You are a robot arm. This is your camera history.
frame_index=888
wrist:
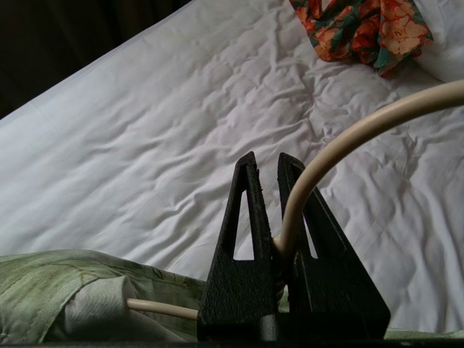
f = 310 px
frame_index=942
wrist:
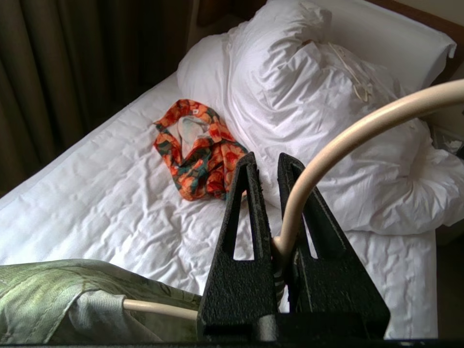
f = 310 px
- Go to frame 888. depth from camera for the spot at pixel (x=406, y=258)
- Maybe 48.6cm.
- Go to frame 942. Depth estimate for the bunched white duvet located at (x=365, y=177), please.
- About 85.9cm.
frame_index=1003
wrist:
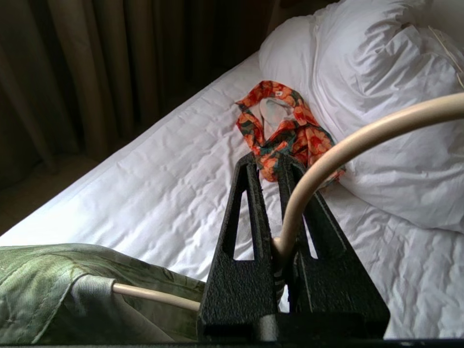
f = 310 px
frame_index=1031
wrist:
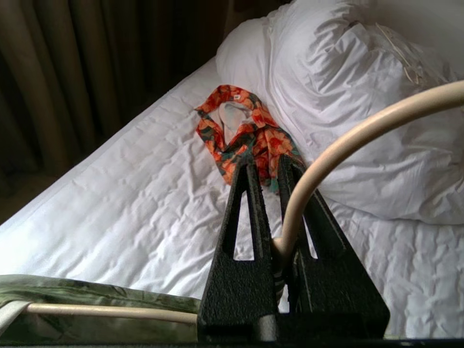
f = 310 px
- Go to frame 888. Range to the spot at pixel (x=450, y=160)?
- The depth is 58.0cm.
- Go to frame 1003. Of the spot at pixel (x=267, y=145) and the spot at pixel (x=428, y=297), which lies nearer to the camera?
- The closer one is the spot at pixel (x=428, y=297).
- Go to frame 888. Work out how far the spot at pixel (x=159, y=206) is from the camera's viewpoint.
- Maybe 53.4cm.
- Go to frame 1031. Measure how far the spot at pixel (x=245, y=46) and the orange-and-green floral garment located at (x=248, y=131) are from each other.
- I'd say 39.2cm.
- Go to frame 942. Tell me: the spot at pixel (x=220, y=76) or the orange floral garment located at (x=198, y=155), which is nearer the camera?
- The orange floral garment located at (x=198, y=155), I think.
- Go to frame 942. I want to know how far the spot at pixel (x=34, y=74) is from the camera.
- Close to 142.4cm.
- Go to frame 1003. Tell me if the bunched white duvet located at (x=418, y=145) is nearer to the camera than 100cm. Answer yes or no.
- yes
